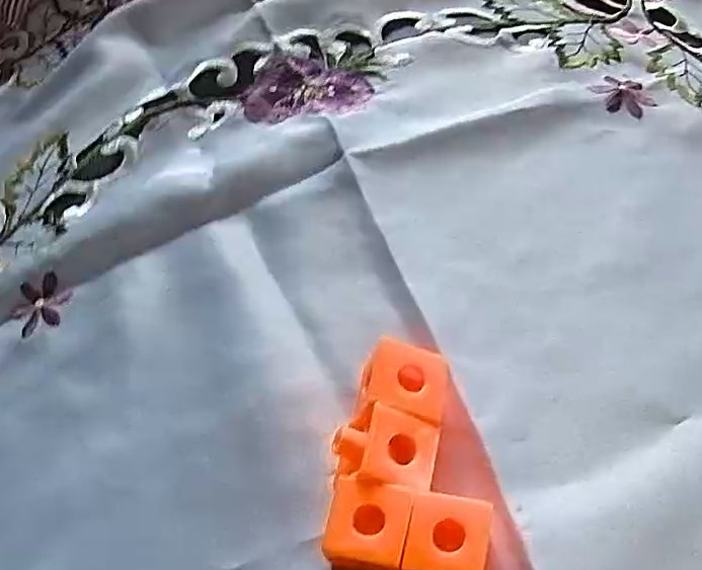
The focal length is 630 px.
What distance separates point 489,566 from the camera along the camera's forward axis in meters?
0.145

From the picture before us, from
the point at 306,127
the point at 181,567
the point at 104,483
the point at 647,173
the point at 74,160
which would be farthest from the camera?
the point at 74,160

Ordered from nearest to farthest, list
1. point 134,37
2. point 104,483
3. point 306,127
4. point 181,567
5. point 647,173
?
point 181,567 < point 104,483 < point 647,173 < point 306,127 < point 134,37

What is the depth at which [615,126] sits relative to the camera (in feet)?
0.785

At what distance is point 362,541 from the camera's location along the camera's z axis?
0.447 ft

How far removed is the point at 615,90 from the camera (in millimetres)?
253

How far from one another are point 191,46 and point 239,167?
0.117m

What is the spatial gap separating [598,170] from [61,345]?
21.4 cm

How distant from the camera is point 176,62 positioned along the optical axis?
312 millimetres

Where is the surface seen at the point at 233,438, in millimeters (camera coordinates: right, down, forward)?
(-35, 46, 179)

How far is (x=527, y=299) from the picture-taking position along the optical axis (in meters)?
0.194

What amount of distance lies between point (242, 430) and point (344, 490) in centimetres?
4.9

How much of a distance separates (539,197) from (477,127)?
0.142 feet

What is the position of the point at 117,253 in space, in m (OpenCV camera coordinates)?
(-0.091, -0.015, 0.236)

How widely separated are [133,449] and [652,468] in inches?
6.20

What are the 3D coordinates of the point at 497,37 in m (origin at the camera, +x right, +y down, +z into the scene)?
(0.075, -0.125, 0.286)

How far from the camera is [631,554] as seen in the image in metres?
0.141

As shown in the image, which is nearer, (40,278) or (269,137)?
(40,278)

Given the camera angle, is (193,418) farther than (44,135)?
No

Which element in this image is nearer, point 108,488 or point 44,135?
point 108,488

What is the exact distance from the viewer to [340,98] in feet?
0.887

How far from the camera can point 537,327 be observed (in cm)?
18.8

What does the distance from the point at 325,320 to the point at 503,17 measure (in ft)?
0.670
